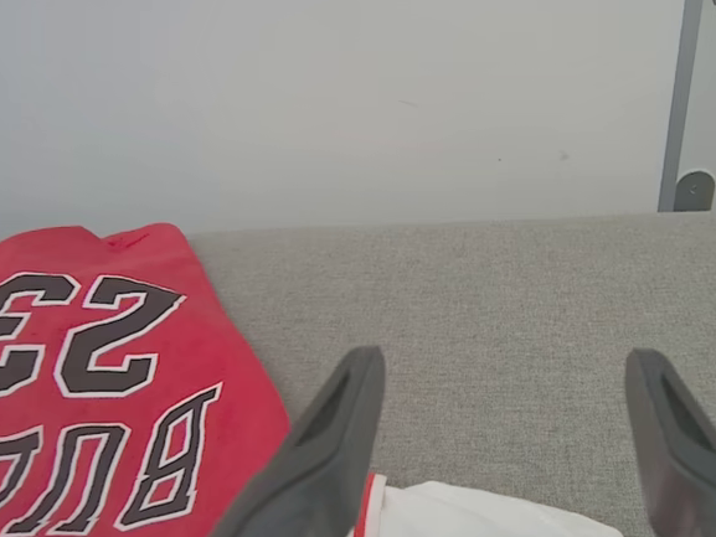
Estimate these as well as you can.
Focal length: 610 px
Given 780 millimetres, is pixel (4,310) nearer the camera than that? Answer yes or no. Yes
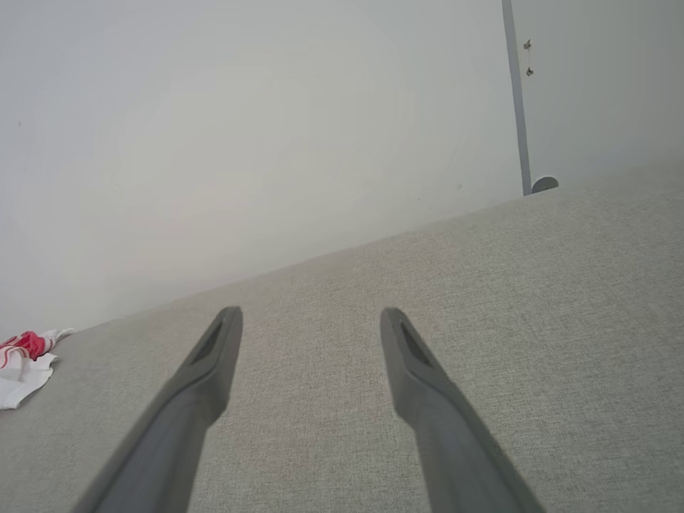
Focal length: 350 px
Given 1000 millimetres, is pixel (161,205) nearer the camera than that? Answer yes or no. Yes
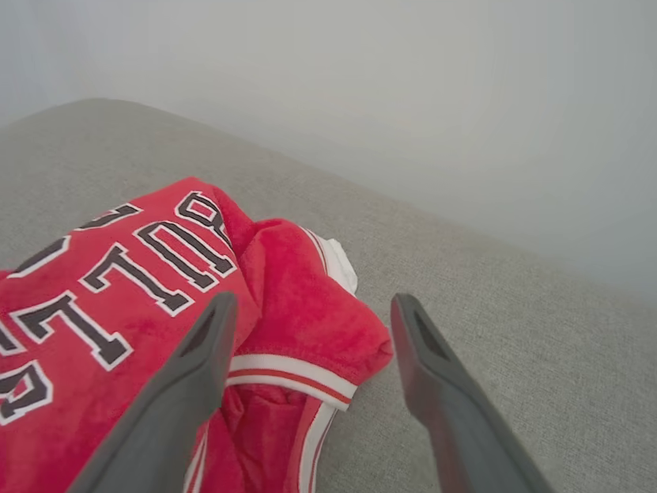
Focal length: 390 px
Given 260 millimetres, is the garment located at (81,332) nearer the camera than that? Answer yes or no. Yes
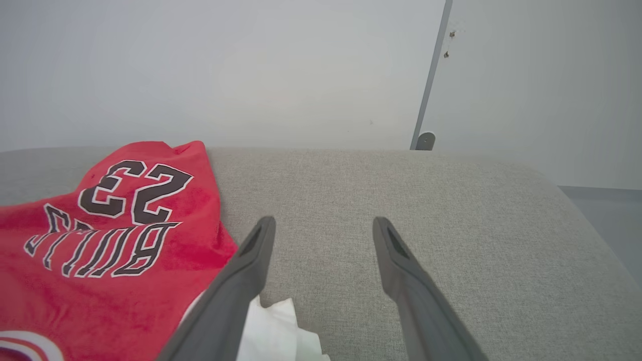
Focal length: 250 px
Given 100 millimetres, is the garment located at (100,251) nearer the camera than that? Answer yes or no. No
